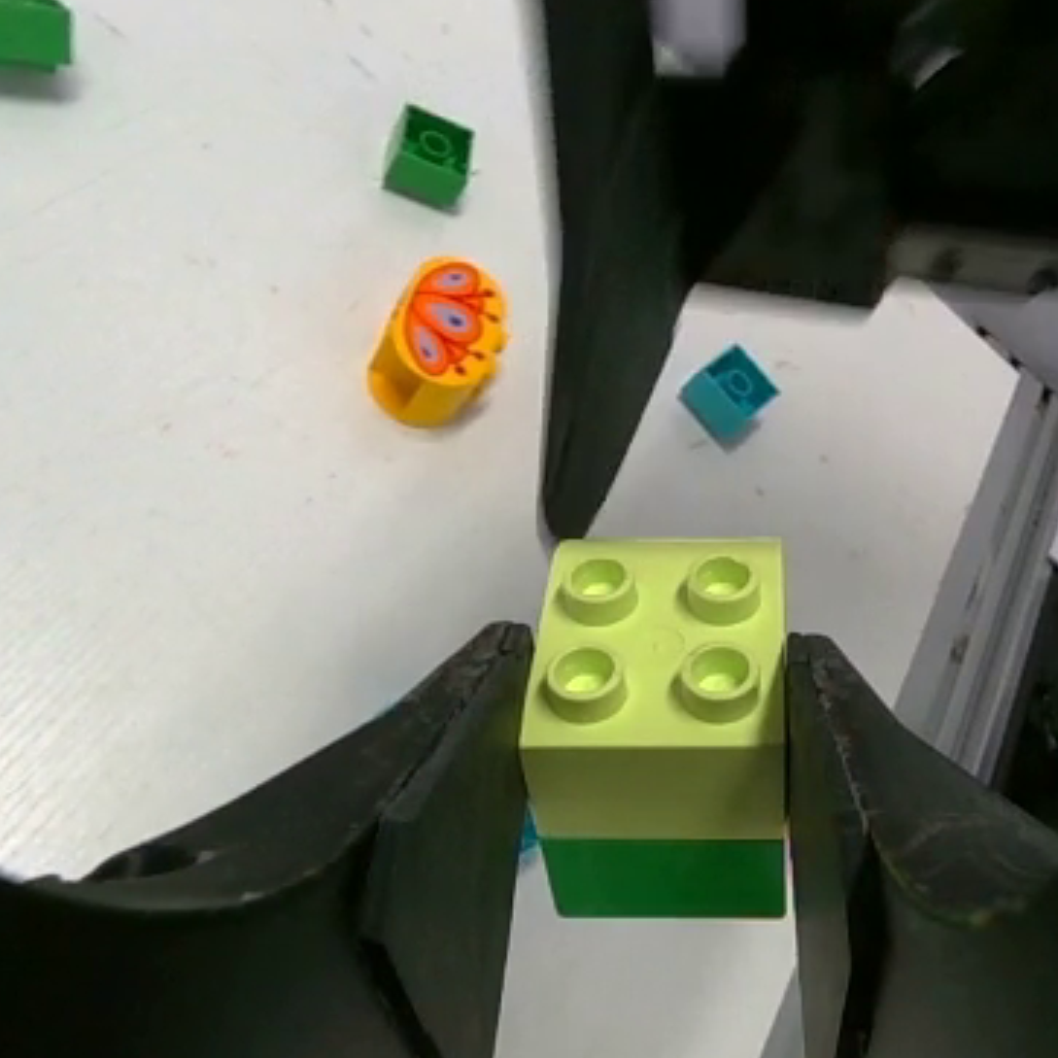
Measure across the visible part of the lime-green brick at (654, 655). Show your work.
True size ≈ 3.9 cm
Opposite edges: (654, 543), (654, 837)
Size in pixels = 837 − 543 = 294 px
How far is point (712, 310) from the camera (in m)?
0.575
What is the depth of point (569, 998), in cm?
37.8
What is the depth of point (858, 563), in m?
0.549
